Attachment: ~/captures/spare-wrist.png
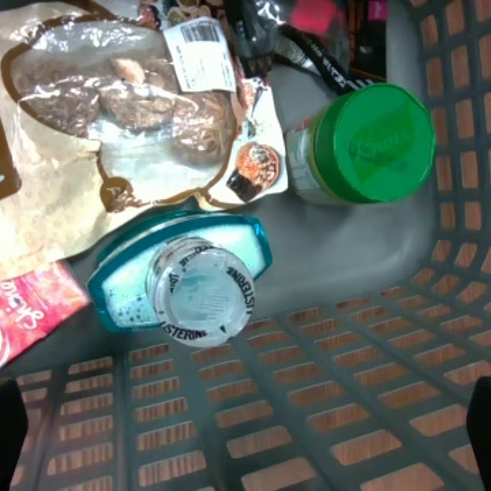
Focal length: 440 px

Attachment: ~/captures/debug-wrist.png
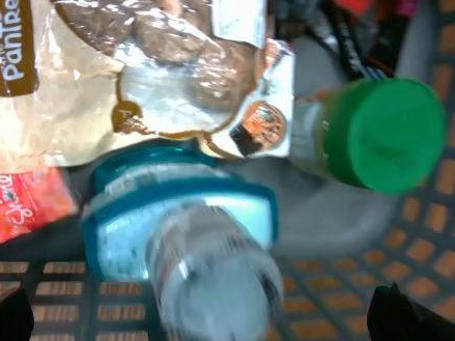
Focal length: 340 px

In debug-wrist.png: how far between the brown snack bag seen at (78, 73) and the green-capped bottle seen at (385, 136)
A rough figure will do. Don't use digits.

eighteen centimetres

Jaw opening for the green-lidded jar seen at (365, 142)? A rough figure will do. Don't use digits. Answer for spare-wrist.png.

six centimetres

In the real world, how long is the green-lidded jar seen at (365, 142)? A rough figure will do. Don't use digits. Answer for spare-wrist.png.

nine centimetres

